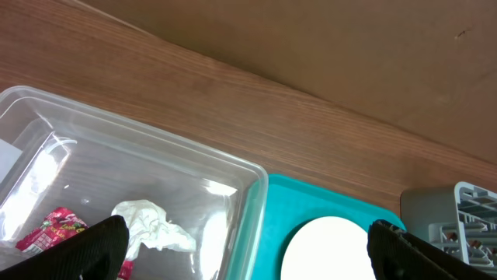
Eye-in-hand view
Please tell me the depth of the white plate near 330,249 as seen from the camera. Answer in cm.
41.4
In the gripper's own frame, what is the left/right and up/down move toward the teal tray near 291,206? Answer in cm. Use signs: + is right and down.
[7.1, 21.3]
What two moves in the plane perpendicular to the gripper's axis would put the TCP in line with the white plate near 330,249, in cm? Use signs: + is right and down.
[13.4, 27.1]
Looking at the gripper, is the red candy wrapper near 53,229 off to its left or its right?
left
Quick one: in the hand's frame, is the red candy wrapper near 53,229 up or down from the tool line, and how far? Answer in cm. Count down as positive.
15.5
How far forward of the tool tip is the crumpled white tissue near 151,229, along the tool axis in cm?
16.2
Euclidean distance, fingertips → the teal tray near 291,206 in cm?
34.4
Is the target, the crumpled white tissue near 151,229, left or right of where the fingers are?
left
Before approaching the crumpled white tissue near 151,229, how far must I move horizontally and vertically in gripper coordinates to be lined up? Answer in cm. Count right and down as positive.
[-12.2, 16.5]
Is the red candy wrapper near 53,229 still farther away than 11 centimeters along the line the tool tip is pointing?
yep
